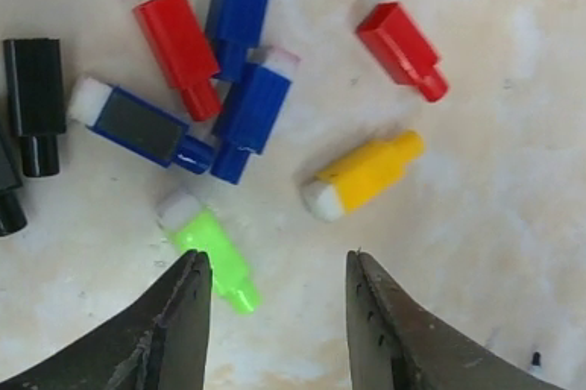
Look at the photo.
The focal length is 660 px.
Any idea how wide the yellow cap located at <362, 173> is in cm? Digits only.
1.6
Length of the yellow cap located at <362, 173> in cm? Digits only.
4.3
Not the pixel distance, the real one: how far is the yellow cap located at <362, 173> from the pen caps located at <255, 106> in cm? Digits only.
4.1
